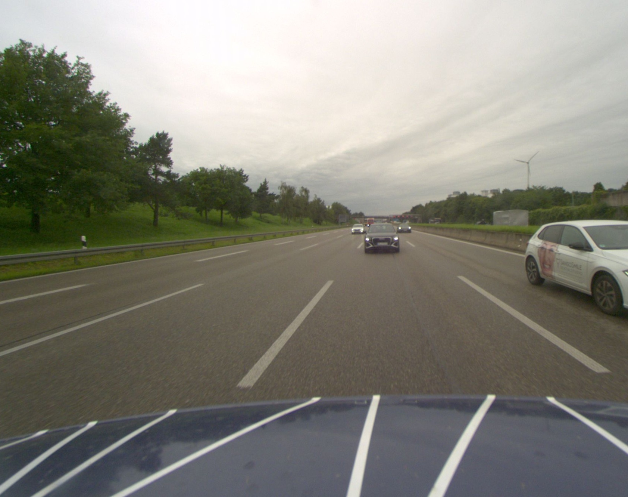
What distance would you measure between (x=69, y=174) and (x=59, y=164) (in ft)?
6.57

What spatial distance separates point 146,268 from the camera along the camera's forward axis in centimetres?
1611

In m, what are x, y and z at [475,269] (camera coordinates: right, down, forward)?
(5.42, 0.72, 10.58)

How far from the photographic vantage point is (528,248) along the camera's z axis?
24.1 ft

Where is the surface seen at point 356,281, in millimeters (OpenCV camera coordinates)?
(1314, 938, 9826)

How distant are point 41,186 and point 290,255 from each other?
18249 mm

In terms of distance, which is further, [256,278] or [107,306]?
[256,278]

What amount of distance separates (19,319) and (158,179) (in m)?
33.3

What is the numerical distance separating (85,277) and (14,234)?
18.0 m

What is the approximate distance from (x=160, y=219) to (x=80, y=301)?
38.9m

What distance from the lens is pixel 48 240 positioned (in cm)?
2804

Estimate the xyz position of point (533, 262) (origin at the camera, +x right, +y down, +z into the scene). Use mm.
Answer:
(5049, 330, 7002)

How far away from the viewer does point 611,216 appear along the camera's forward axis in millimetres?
43964

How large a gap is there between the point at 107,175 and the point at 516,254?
27.9 meters

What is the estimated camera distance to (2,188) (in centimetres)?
2423

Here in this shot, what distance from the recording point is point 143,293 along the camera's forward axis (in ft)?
32.9

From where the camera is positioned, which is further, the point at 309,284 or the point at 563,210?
the point at 563,210

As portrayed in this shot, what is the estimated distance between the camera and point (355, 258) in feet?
51.2

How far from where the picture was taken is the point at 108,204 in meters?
27.1

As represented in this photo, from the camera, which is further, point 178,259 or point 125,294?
point 178,259

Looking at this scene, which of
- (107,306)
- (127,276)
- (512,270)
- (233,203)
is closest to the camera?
(512,270)

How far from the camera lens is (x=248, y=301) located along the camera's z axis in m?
8.07

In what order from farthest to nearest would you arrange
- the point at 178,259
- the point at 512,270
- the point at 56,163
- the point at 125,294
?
the point at 56,163 > the point at 178,259 > the point at 125,294 > the point at 512,270
